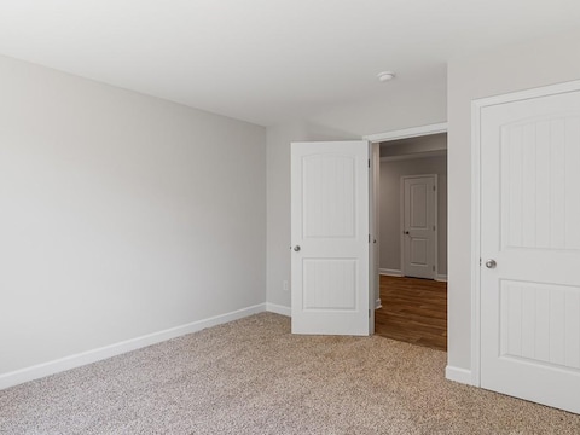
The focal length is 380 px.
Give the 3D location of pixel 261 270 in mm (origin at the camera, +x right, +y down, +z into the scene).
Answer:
(-357, 657, 4746)

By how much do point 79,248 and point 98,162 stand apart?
731mm

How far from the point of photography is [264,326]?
408cm

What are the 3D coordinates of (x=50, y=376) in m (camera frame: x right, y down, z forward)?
(-1.81, 1.20, 2.85)

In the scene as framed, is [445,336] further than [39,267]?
Yes

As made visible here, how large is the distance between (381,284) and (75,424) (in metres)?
5.34

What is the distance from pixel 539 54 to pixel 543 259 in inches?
51.9

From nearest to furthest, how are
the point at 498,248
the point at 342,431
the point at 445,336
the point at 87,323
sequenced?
the point at 342,431 → the point at 498,248 → the point at 87,323 → the point at 445,336

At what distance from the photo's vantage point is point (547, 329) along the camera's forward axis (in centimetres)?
244

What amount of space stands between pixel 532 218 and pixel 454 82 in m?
1.11

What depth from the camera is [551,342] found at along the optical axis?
2.43 meters

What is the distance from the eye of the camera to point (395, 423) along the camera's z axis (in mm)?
2200

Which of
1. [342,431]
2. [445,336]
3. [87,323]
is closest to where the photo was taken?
[342,431]

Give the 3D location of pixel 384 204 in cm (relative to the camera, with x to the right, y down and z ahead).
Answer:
(196, -26, 788)

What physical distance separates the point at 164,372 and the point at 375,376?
5.24ft

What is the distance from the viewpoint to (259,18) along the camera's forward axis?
7.29 feet

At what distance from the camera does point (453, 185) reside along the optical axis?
2799 mm

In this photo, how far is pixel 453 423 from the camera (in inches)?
86.8

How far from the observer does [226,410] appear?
2346 millimetres

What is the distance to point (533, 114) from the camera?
97.5 inches

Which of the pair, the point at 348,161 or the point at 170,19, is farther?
the point at 348,161

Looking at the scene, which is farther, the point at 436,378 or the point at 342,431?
the point at 436,378

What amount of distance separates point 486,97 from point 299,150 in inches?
72.3
